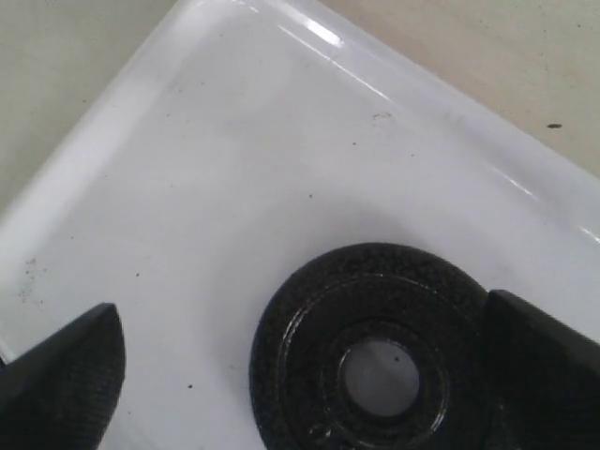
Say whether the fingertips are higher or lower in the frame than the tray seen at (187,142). Lower.
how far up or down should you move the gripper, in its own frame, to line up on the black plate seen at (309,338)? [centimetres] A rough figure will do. 3 centimetres down.
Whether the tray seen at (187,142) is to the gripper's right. No.
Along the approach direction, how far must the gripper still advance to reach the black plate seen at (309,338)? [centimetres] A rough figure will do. Approximately 3 centimetres.
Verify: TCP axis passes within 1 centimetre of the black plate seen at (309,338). No.
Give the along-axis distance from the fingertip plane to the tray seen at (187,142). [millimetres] Approximately 98 millimetres.
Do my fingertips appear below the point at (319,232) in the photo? Yes.
